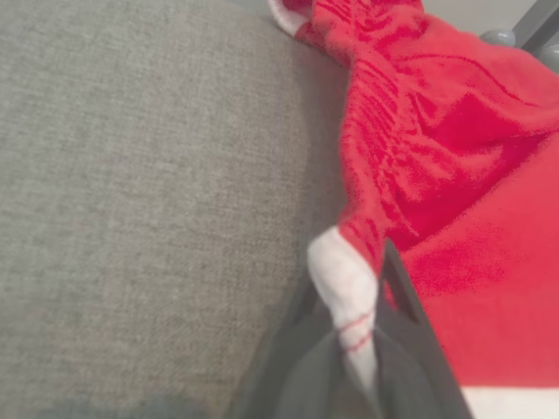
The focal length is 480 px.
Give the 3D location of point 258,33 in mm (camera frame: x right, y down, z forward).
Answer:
(-6, -56, 156)

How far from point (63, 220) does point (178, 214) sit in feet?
0.073

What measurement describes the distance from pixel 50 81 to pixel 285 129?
57mm

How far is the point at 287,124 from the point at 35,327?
3.08 inches

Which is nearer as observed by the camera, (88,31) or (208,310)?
(208,310)

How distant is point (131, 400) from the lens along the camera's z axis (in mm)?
90

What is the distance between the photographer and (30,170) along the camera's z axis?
0.350 ft

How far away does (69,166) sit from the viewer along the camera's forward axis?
0.110m

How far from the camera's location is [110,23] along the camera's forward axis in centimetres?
13.7

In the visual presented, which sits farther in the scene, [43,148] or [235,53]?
[235,53]

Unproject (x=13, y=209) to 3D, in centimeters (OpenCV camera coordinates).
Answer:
(-5.1, 0.0, 10.1)

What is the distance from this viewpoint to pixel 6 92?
0.115 m

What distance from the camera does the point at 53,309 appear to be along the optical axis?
0.308 ft

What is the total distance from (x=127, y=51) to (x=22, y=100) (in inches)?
1.19

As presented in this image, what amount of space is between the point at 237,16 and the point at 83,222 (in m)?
0.088

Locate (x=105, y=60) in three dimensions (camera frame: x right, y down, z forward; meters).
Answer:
(-0.043, -0.037, 0.129)

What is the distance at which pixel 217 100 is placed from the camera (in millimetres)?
134

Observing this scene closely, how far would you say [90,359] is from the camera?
0.300ft

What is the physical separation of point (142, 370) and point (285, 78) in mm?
93

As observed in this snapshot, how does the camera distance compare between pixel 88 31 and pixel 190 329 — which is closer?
pixel 190 329

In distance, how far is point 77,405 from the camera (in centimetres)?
8.7
